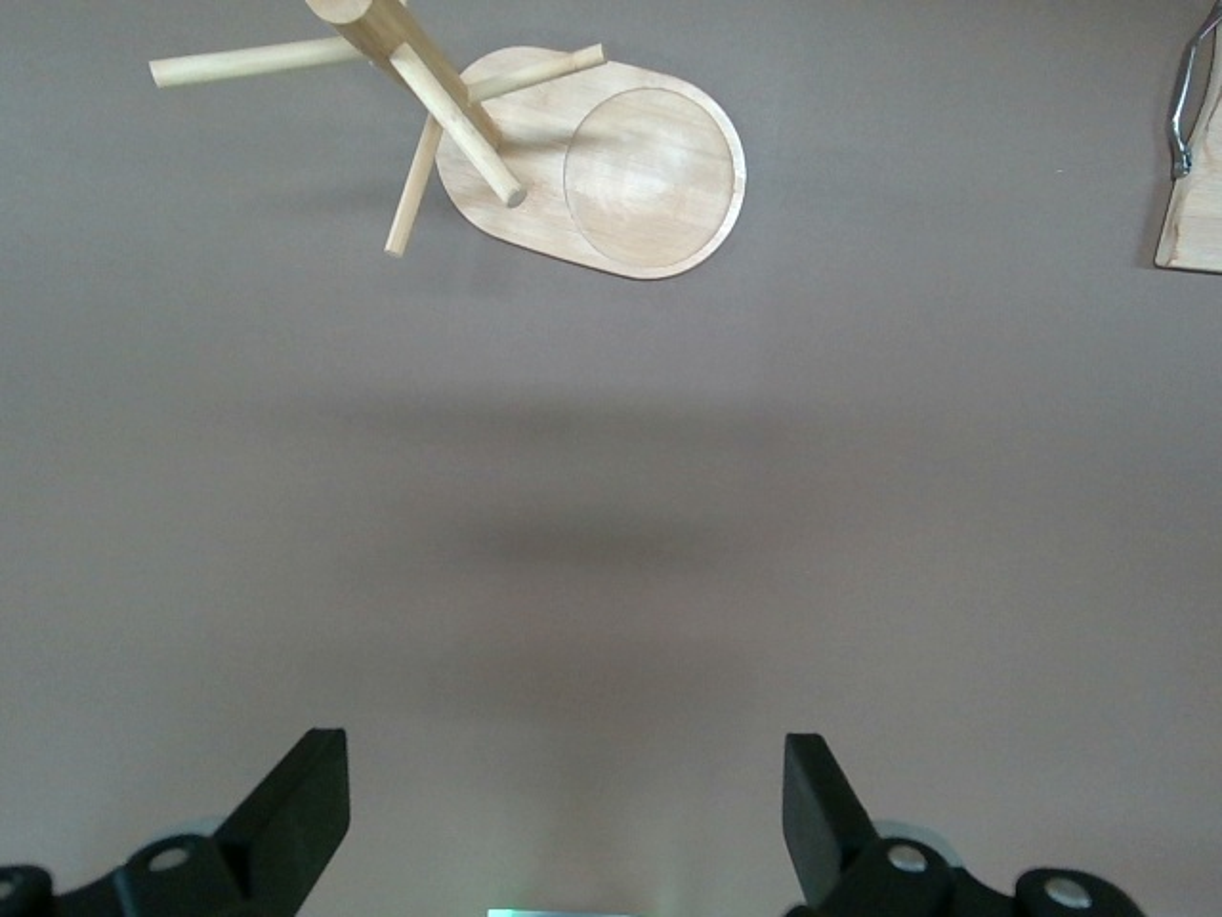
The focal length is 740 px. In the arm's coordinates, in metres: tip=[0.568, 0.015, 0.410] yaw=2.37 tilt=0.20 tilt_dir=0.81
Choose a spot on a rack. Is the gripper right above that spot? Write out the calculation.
Rack: at (650, 184)
Spot straight below the gripper: (600, 393)
Offset right in the picture ≈ 0.037 m
Offset up in the picture ≈ 0.147 m
Picture right, in the arm's axes = (cos(yaw), sin(yaw)) = (cos(2.37), sin(2.37)) = (-0.717, 0.697)
Picture up, in the arm's axes = (-sin(yaw), cos(yaw)) = (-0.697, -0.717)
Move = offset right * picture right + offset up * picture up = 0.037 * (-0.717, 0.697) + 0.147 * (-0.697, -0.717) = (-0.129, -0.080) m
Goal = tip + move = (0.568, 0.015) + (-0.129, -0.080) = (0.439, -0.065) m
Length of the move = sqrt((-0.129)^2 + (-0.080)^2) = 0.152 m
Lined up (within 0.02 m)? 0.152 >= 0.02, so no
